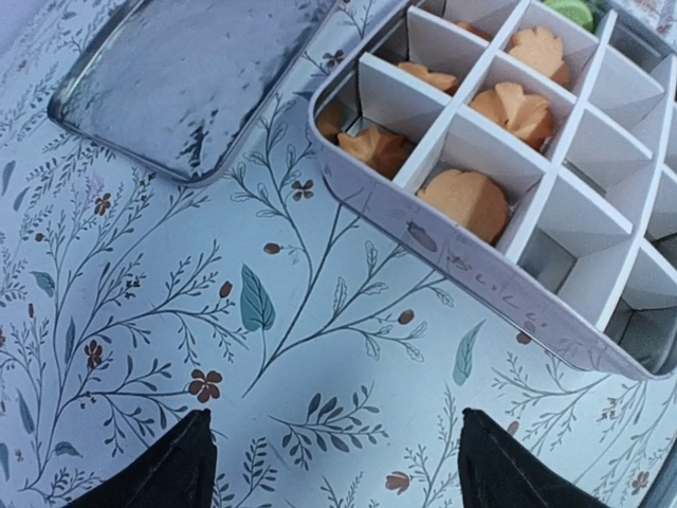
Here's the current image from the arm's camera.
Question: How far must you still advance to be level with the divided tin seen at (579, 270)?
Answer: 6.4 centimetres

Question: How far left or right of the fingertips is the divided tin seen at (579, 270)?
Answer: Right by 11.4 centimetres

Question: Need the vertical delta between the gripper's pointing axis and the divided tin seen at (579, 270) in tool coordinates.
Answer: Up by 1.6 centimetres

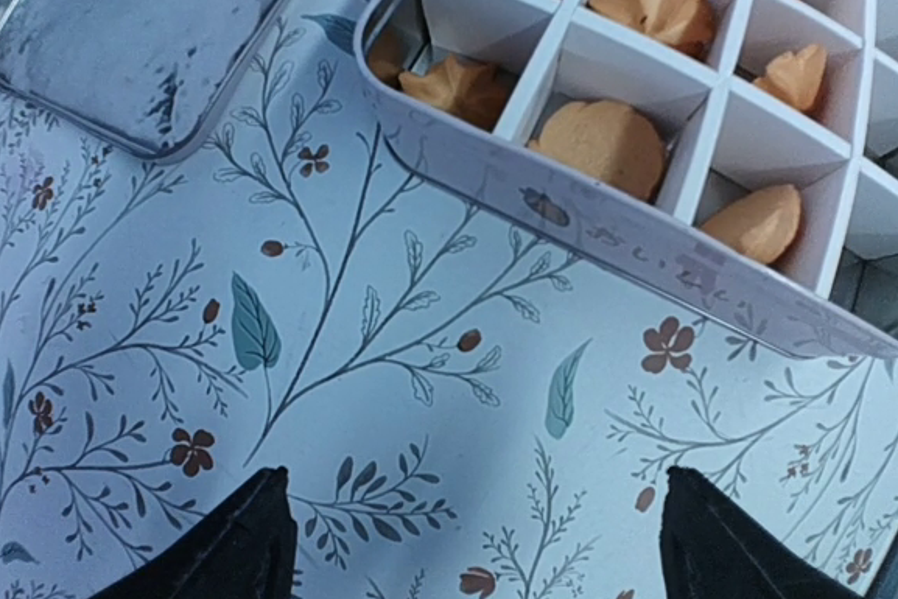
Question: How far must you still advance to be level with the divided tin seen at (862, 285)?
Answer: 7.4 centimetres

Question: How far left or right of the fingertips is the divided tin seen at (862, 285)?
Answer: Right by 14.1 centimetres

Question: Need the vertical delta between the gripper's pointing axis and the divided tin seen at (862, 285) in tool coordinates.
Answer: Up by 0.1 centimetres

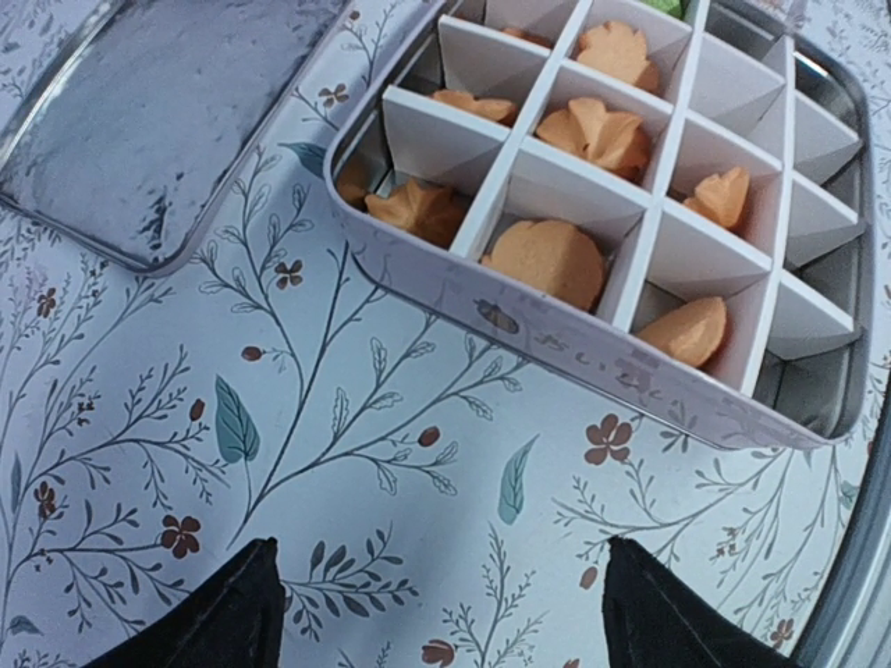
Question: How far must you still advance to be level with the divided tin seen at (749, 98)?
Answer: 12.1 centimetres

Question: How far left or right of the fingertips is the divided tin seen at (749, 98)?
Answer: Right by 13.0 centimetres

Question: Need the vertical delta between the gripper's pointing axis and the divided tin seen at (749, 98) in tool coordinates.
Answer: Up by 10.8 centimetres

